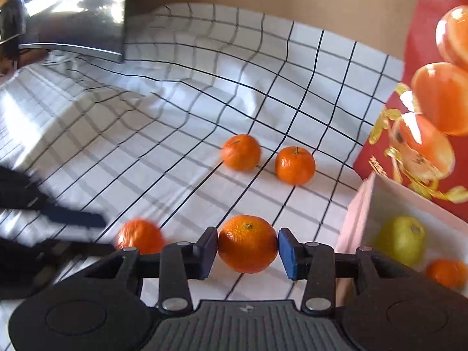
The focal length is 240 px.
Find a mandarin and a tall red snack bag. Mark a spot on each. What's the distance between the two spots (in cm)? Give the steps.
Mandarin: pixel (246, 243), depth ≈ 12.1 cm
Tall red snack bag: pixel (436, 138), depth ≈ 19.6 cm
Difference in the image plane ≈ 21.3 cm
Depth difference = 19.6 - 12.1 = 7.5 cm
Distance = √(difference in the image plane² + depth difference²) = √(21.3² + 7.5²) = 22.6 cm
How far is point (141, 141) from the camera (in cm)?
32.7
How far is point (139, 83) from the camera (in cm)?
39.2
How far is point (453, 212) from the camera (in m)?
0.202
